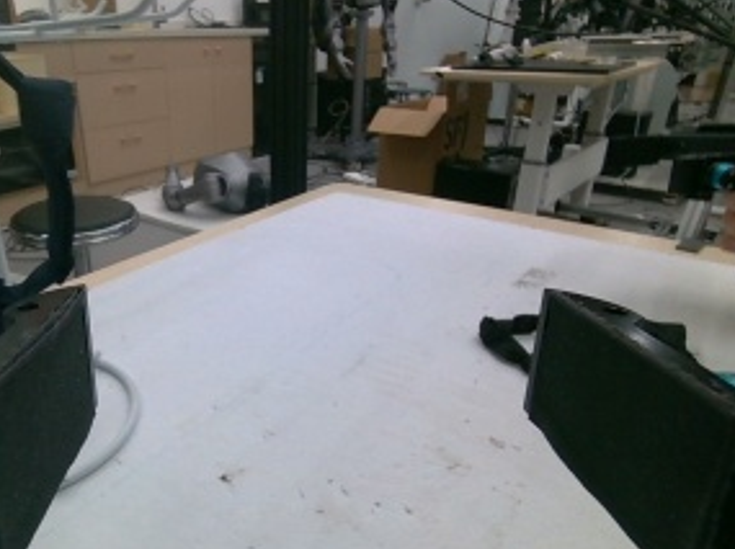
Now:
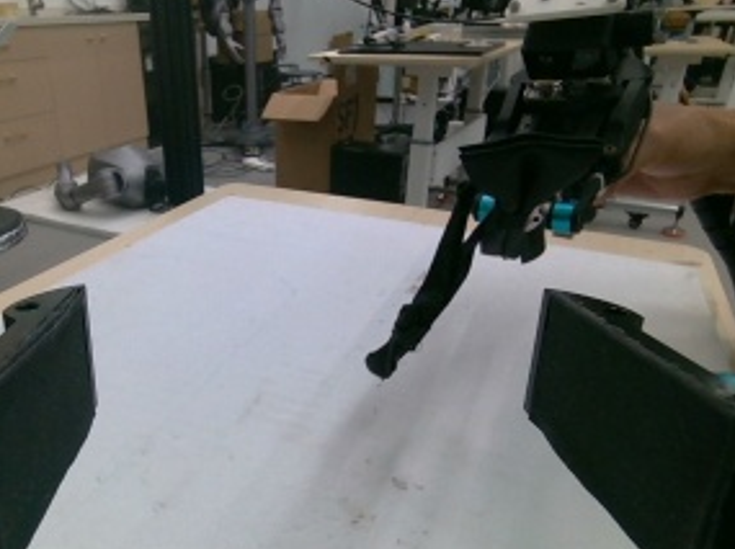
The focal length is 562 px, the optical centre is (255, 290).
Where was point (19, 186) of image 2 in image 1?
[129, 186]
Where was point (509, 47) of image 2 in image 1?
[640, 67]
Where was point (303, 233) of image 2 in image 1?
[409, 227]
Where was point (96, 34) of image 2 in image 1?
[213, 47]
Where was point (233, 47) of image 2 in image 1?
[343, 63]
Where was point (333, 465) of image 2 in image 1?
[432, 420]
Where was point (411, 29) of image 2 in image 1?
[530, 47]
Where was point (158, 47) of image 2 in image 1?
[274, 57]
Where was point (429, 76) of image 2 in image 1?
[547, 95]
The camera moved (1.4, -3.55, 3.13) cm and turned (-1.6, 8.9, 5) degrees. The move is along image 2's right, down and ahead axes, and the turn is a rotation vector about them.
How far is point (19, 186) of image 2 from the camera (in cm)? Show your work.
Same point in image 1: (129, 186)
Lens distortion: small
Without the rotation = (129, 186) rotated by (1.6, -8.9, -5) degrees = (22, 180)
Parallax in y = 180 - 186 = -6 px, too small to triangulate
Depth by eye ≈ 292.3 cm
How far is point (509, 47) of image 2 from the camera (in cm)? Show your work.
Same point in image 1: (640, 67)
Lens distortion: small
Without the rotation = (640, 67) rotated by (1.6, -8.9, -5) degrees = (508, 41)
Parallax in y = 41 - 47 = -6 px, too small to triangulate
Depth by eye ≈ 195.4 cm
